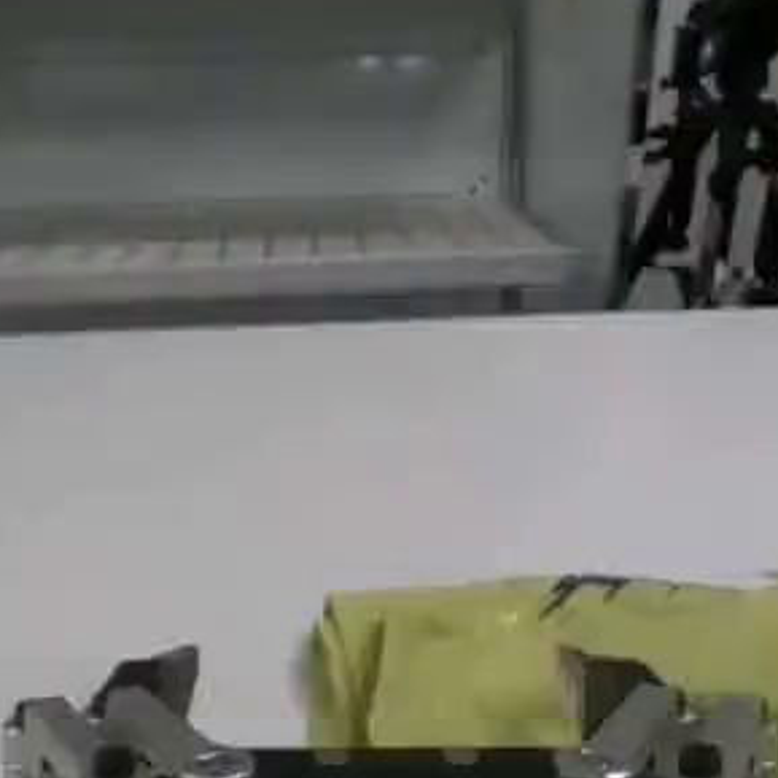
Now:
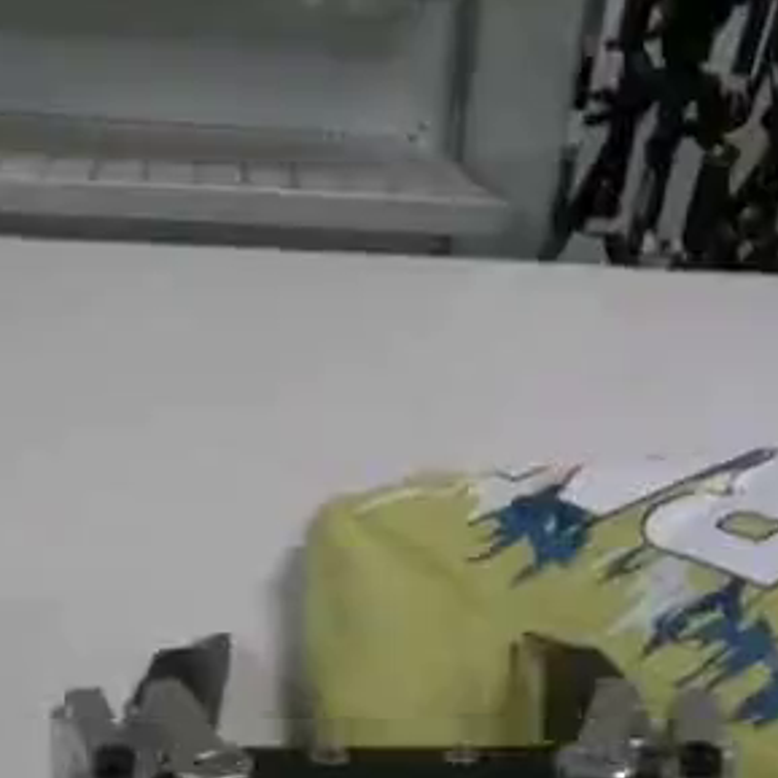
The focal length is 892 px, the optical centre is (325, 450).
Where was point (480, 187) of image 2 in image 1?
[543, 236]
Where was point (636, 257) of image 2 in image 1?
[708, 287]
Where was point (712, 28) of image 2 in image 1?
[766, 57]
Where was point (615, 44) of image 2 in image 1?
[669, 82]
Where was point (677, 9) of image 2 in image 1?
[728, 42]
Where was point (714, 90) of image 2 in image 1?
[774, 118]
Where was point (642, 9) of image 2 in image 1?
[692, 45]
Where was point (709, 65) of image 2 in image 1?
[767, 95]
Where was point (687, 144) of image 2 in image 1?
[751, 173]
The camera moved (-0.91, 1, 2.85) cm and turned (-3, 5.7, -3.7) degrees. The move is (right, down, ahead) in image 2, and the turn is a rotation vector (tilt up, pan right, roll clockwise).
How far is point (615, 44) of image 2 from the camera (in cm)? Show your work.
In image 1: (669, 82)
Lens distortion: small
Corrected for the turn = (669, 82) rotated by (3, -5.7, 3.7) degrees = (601, 60)
Parallax in y = 60 − 44 = 16 px
Pixels from centre = 60 − 450 = -390 px
Depth = (focal length × move down − pixels from centre × move ahead) ÷ parallax = (892 × 1 − (-390) × 2.85) ÷ 16 = (892 − (-1111.5)) ÷ 16 = 2003.5 ÷ 16 = 125.2 cm
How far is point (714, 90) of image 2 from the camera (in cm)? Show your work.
In image 1: (774, 118)
Lens distortion: small
Corrected for the turn = (774, 118) rotated by (3, -5.7, 3.7) degrees = (696, 106)
Parallax in x = 696 − 714 = -18 px
Pixels from centre = 696 − 325 = 371 px
Depth = (focal length × move right − pixels from centre × move ahead) ÷ parallax = (892 × (-0.91) − 371 × 2.85) ÷ (-18) = (-811.72 − 1057.35) ÷ (-18) = -1869.07 ÷ (-18) = 103.8 cm
